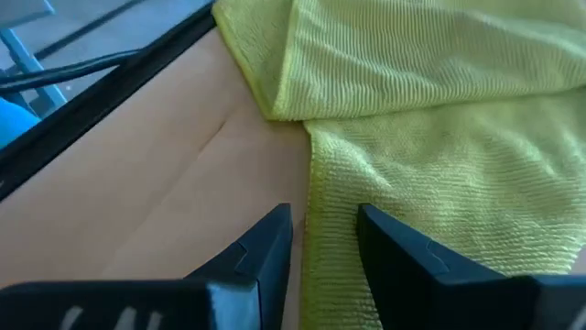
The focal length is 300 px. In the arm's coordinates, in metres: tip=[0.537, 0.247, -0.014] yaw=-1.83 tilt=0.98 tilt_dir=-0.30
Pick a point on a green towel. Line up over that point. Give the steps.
Green towel: at (430, 85)
Spot straight below the gripper: (325, 216)
Error right in the picture: about 0.049 m
Error up in the picture: about 0.060 m
Picture right, in the arm's axes = (cos(yaw), sin(yaw)) = (cos(-1.83), sin(-1.83)) = (-0.256, -0.967)
Picture up, in the arm's axes = (-sin(yaw), cos(yaw)) = (0.967, -0.256)
Move = error right * picture right + error up * picture up = 0.049 * (-0.256, -0.967) + 0.060 * (0.967, -0.256) = (0.045, -0.063) m
Target = tip + move = (0.537, 0.247) + (0.045, -0.063) = (0.582, 0.184) m
Distance to move = sqrt(0.045^2 + (-0.063)^2) = 0.077 m
Lined up before moving (within 0.02 m)? 0.077 >= 0.02, so no
